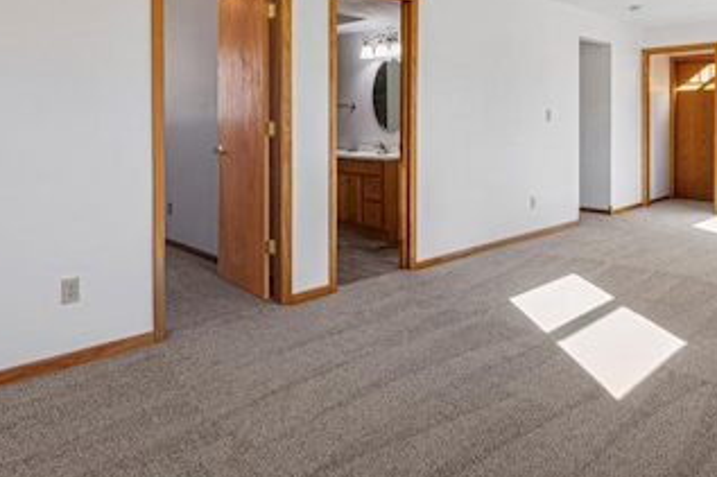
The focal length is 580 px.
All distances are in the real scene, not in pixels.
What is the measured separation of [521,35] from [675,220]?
115 inches

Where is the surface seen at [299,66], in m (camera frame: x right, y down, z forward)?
(-0.35, -1.08, 3.51)

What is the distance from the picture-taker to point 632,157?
7148 mm

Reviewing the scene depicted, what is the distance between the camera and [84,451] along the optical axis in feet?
7.20

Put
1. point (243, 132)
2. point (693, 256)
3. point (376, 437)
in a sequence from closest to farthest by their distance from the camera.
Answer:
point (376, 437)
point (243, 132)
point (693, 256)

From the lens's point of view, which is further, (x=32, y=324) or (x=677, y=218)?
(x=677, y=218)

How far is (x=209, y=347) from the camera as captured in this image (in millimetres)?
3083

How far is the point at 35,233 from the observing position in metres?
2.72

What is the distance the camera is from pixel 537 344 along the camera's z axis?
9.75ft

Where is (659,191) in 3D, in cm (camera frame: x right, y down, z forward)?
(426, -70, 788)

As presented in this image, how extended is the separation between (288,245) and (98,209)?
1.13 metres

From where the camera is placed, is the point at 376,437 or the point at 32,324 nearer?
the point at 376,437

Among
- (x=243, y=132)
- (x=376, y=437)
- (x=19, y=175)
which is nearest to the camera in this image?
(x=376, y=437)

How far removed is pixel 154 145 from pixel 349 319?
1.41 metres

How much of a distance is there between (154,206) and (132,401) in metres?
0.98

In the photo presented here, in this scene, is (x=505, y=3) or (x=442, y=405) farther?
(x=505, y=3)

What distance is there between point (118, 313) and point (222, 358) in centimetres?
58

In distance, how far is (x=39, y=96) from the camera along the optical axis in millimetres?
2627

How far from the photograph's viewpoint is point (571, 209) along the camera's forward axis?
6.04 meters

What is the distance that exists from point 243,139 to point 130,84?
3.46 ft

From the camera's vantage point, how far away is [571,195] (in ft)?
19.7

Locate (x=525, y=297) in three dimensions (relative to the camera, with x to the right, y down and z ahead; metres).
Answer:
(1.08, 0.35, 3.73)

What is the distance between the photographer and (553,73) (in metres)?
5.52
